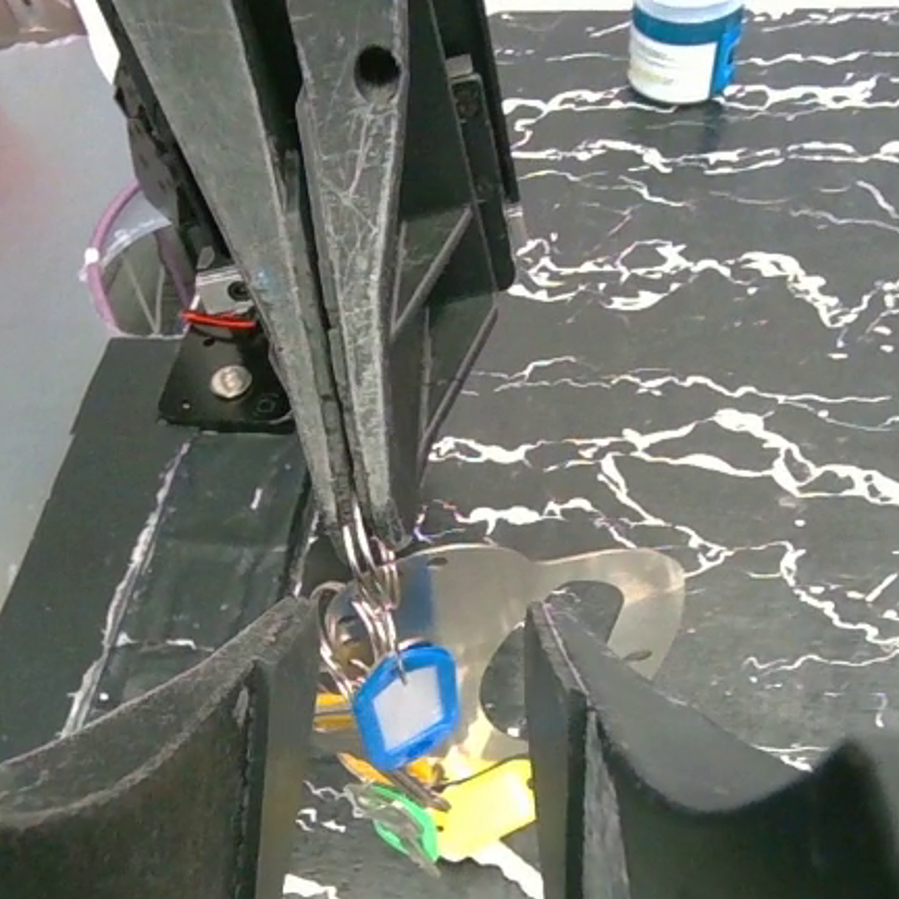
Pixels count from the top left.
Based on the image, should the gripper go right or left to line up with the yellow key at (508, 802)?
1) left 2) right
2)
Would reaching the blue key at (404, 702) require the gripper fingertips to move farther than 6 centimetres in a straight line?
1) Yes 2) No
2)
